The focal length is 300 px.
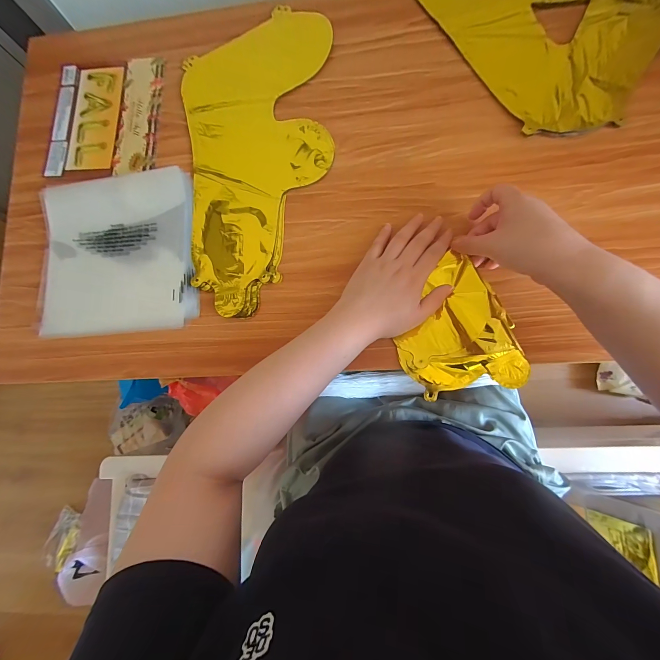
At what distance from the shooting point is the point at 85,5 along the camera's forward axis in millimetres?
612

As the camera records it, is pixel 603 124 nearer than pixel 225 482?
No

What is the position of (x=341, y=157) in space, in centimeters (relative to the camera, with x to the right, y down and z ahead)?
(1.5, -23.0, 39.8)

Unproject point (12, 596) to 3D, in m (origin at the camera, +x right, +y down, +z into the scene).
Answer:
(-1.311, 1.100, 1.231)

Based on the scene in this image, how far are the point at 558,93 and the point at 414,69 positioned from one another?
0.602ft

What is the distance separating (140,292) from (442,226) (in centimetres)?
39.8

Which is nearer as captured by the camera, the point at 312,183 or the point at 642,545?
the point at 312,183

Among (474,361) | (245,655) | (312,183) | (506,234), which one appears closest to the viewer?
(245,655)

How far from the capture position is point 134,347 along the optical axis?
398 mm

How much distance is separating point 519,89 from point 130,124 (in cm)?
53.4

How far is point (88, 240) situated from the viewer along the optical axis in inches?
16.28

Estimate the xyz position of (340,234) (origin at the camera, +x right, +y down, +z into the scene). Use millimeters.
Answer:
(13, -123, 387)

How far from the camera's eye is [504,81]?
0.384 m

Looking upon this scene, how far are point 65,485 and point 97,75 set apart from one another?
1.745 metres

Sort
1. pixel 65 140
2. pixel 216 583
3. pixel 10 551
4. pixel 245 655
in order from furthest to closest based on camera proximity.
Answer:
pixel 10 551
pixel 65 140
pixel 216 583
pixel 245 655

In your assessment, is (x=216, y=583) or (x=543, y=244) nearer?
(x=216, y=583)

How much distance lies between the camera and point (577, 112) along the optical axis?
14.45 inches

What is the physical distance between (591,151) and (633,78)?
0.111 meters

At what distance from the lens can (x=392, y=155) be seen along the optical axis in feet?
1.286

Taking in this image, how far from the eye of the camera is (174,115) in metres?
0.437

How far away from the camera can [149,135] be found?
43.2 centimetres

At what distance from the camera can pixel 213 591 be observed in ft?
0.711

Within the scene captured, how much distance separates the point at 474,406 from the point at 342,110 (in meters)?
0.519
